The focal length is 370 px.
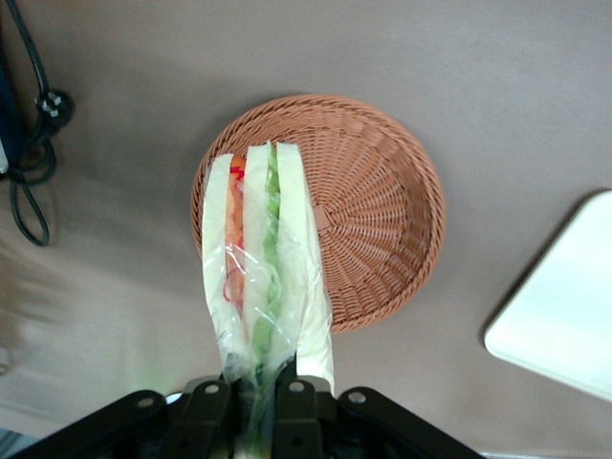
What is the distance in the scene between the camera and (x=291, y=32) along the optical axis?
1.297 ft

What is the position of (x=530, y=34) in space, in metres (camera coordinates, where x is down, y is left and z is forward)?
(-0.203, -0.225, 0.375)

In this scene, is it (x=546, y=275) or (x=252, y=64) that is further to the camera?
(x=546, y=275)

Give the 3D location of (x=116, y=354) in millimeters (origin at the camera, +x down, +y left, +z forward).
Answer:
(202, 324, 620)

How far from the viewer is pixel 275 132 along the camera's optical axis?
421 mm

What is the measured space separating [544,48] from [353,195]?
0.811 ft

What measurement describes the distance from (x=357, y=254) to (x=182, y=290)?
10.50 inches

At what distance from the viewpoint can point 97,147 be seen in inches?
18.57

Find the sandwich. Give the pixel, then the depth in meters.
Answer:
(263, 263), 0.142 meters

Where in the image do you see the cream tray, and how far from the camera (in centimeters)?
(564,325), 50.6 centimeters

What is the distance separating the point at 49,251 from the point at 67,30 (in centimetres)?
30.9

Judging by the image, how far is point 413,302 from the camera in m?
0.519

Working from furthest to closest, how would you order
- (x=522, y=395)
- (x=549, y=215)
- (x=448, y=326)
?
(x=522, y=395) → (x=448, y=326) → (x=549, y=215)

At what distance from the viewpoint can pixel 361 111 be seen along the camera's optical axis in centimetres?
37.4

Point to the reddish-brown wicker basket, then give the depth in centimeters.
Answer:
(373, 209), 45.4 centimeters

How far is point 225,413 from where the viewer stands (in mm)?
104

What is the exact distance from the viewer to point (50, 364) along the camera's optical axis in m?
0.647

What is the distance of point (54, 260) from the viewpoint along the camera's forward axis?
0.552 meters

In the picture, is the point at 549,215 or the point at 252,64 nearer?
the point at 252,64

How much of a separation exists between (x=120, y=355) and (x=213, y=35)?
0.518 metres
